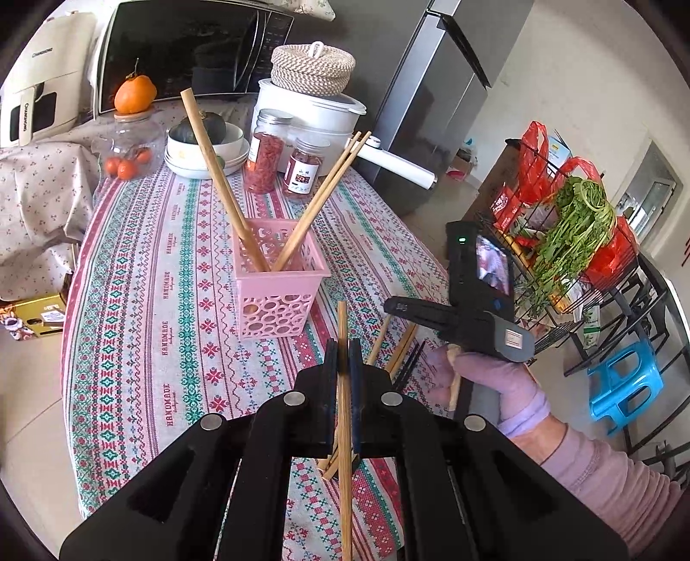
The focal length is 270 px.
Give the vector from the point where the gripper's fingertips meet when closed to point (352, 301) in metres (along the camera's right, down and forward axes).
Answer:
(0.011, -0.010, 0.212)

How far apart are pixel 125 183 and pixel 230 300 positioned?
0.34 meters

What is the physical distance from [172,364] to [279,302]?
0.12 m

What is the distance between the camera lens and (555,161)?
0.73 metres

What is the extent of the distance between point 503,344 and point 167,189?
50.7cm

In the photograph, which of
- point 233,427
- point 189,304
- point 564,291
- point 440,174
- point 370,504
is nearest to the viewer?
point 233,427

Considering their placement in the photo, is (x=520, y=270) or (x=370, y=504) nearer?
(x=370, y=504)

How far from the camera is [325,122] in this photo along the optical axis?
426 millimetres

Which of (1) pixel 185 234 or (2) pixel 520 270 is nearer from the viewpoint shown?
(1) pixel 185 234

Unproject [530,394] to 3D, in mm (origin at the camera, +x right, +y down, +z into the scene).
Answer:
(148, 90, 160)

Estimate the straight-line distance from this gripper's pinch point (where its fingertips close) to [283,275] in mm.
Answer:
93

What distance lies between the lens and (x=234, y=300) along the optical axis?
11.12 inches

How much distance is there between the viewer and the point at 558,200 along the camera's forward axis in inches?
12.06

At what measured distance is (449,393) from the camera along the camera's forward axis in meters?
0.20

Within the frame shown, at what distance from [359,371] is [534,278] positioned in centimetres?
39.8

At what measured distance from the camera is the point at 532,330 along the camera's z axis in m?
0.41

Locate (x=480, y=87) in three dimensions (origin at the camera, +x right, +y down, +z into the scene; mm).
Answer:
(586, -842, 807)

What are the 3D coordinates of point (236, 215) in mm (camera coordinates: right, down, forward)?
(-87, -54, 197)

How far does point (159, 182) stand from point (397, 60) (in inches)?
24.49

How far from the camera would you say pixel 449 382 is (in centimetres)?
20.3

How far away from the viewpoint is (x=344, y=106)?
41.1 cm

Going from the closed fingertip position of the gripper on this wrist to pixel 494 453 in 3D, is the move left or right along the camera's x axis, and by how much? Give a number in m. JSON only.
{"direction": "right", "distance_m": 0.038}

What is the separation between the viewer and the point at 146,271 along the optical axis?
25.7 centimetres

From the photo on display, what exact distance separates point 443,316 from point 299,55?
1.580 feet

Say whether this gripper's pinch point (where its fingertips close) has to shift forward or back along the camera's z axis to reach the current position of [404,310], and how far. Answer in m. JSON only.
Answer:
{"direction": "forward", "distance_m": 0.084}

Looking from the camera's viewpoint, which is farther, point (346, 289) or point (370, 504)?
point (346, 289)

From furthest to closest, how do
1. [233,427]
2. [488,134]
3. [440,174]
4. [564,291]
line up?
[488,134]
[440,174]
[564,291]
[233,427]
